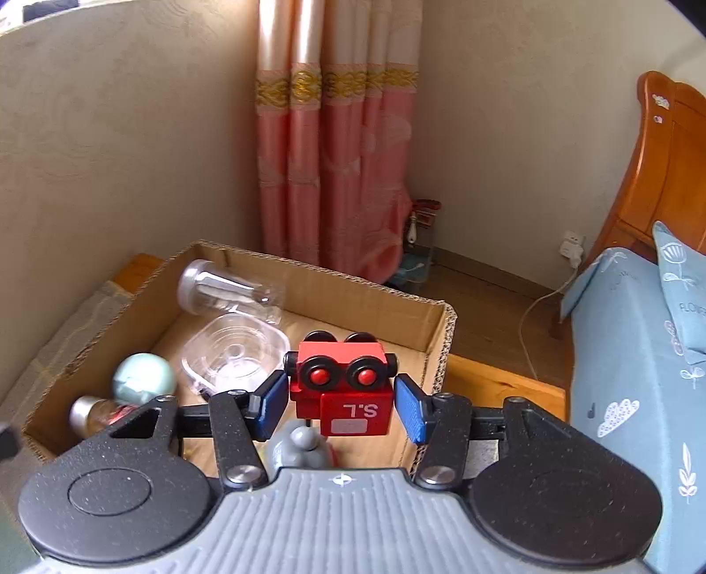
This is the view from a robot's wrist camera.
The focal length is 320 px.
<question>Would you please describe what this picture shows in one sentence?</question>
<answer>A gripper holds a red object with black wheels above an open cardboard box of assorted items, with a pink curtain and a bed with blue bedding in the background.</answer>
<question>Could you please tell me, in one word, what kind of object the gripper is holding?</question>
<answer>Toy</answer>
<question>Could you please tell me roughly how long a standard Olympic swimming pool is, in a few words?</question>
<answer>50 metres long</answer>
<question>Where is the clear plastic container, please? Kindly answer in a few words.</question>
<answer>In the cardboard box</answer>
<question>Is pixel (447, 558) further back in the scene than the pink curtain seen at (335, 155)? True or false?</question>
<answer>false</answer>
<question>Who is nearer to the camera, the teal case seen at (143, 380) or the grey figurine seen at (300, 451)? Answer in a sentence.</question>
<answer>Weighing the teal case seen at (143, 380) against the grey figurine seen at (300, 451) for camera distance, the nearer is the grey figurine.</answer>
